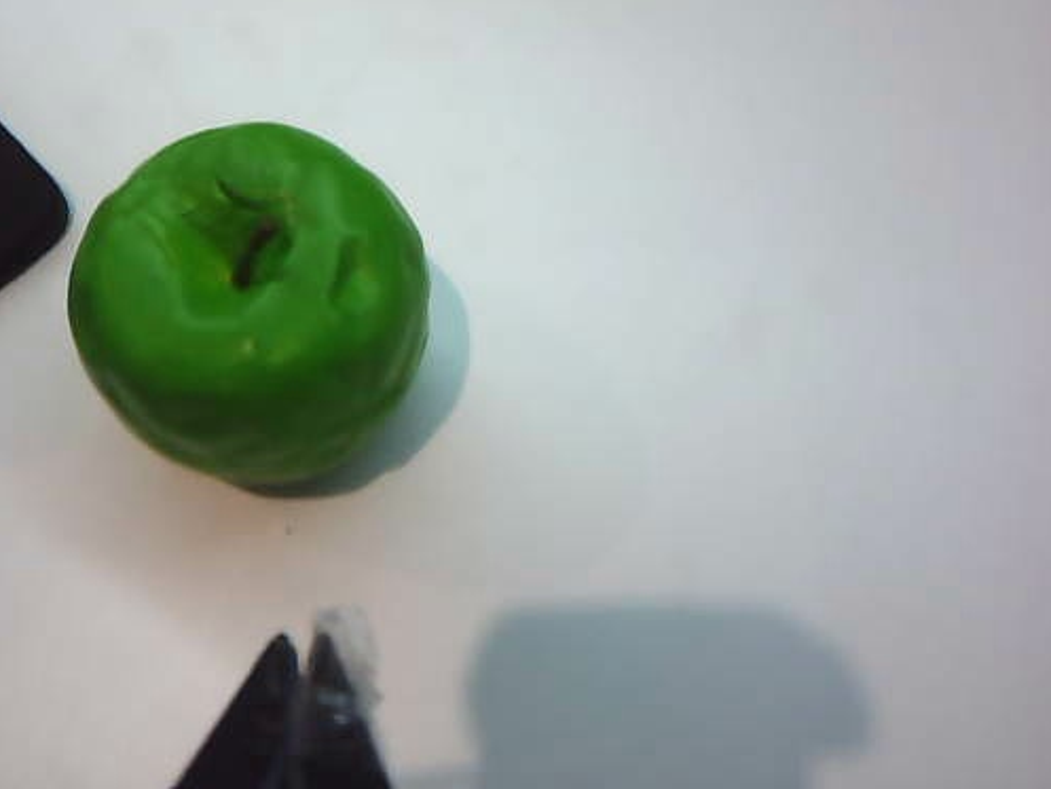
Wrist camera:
(1) How far away from the viewer does the apple at (248, 305) sit? Answer in a sentence.
Solution: It's about 196 mm away.
(2) width of the apple at (248, 305)? Answer in a sentence.
Solution: It's about 79 mm across.
